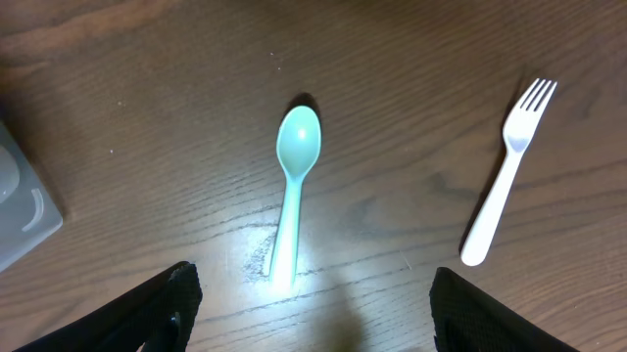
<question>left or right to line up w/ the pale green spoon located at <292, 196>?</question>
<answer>left</answer>
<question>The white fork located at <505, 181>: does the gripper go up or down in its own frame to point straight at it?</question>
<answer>down</answer>
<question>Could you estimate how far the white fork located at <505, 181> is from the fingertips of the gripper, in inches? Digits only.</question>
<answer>8.9</answer>
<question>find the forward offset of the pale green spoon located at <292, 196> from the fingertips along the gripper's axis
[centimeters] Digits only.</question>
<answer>14.8</answer>
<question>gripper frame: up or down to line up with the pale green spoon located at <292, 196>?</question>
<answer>down</answer>
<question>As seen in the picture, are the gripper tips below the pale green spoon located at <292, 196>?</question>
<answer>yes</answer>
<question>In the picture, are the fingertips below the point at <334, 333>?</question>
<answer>no</answer>
